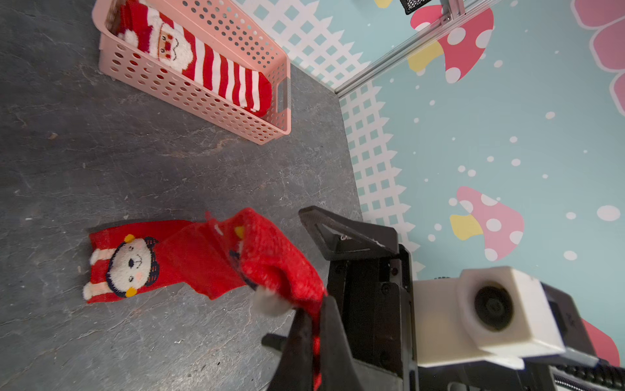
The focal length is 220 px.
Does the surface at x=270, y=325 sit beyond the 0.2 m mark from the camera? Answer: yes
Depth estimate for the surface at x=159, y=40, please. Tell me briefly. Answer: Around 0.312 m.
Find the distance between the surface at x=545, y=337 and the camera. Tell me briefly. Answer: Depth: 0.093 m.
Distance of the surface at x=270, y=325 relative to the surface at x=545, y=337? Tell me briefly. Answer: About 0.394 m apart.
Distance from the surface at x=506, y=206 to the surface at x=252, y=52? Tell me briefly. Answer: ~0.727 m
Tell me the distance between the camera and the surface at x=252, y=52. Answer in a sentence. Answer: The camera is 0.497 m from the surface at x=252, y=52.
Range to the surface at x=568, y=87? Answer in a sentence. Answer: It's roughly 0.509 m from the lens.
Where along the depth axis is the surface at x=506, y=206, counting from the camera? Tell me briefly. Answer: Roughly 0.569 m.
